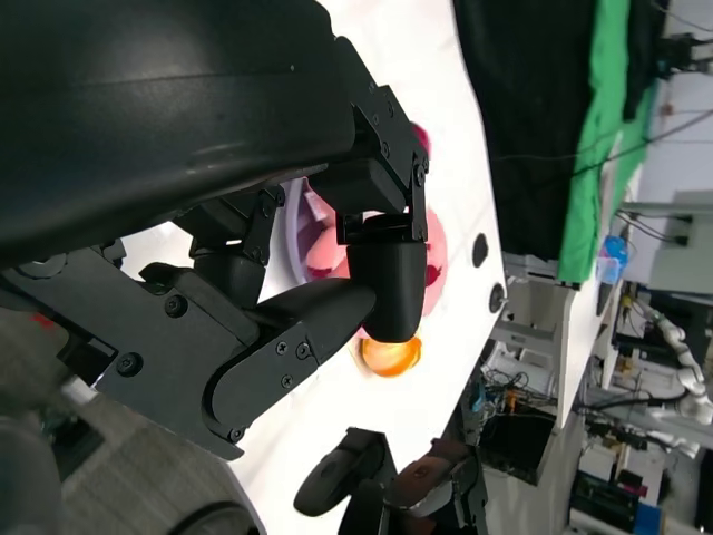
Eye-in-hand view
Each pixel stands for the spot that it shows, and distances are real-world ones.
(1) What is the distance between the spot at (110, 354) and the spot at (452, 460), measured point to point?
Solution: 226mm
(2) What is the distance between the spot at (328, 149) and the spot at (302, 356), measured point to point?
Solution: 50mm
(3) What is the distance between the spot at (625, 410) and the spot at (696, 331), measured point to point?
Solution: 532mm
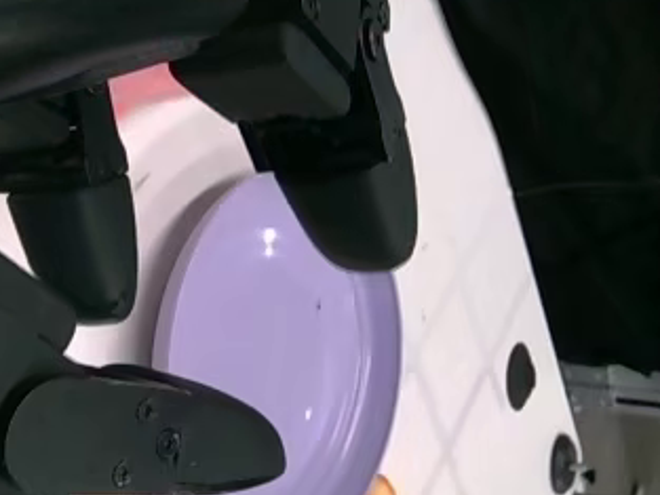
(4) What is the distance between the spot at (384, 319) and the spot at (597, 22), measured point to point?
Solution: 519mm
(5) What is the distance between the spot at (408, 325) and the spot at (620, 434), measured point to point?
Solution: 2904mm
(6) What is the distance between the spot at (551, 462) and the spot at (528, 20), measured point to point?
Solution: 445mm
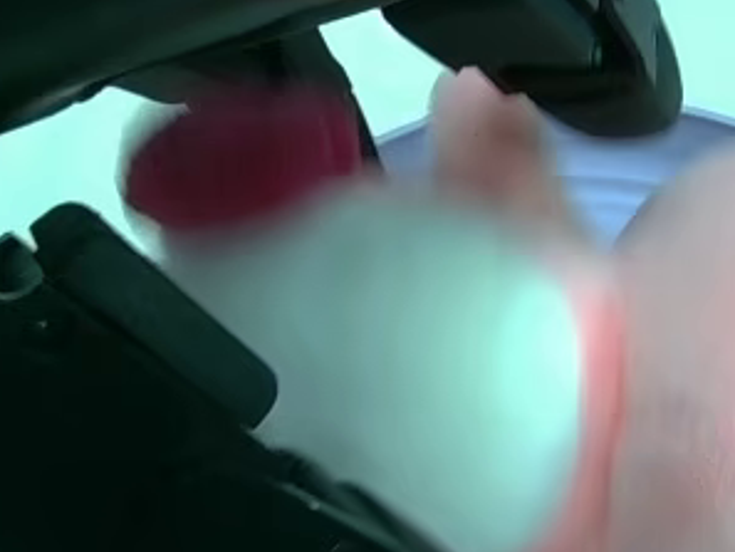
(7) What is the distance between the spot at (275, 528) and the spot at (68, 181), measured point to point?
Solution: 206mm
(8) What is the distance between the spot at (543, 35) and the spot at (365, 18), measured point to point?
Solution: 198mm
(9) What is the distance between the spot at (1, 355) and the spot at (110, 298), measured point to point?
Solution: 9mm
